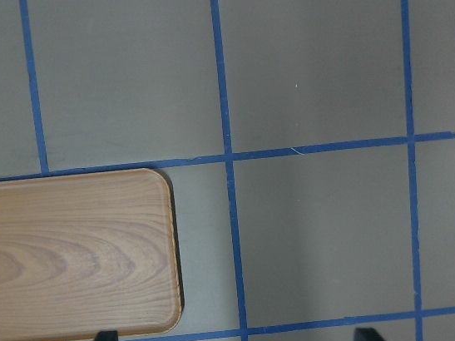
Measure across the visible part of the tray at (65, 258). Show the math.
True size ≈ 22.5 cm
Edge pixels: (51, 177), (65, 340)
Size in pixels = √((65 − 51)² + (340 − 177)²) = 164 px
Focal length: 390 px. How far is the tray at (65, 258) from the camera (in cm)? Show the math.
Depth = focal length × true size / size in pixels = 390 × 22.5 / 164 = 53.5 cm
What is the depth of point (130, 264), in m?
0.522
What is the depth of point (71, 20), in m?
0.492
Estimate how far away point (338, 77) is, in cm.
50.2
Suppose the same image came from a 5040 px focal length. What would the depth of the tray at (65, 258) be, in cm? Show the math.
Depth = focal length × true size / size in pixels = 5040 × 22.5 / 164 = 691.5 cm
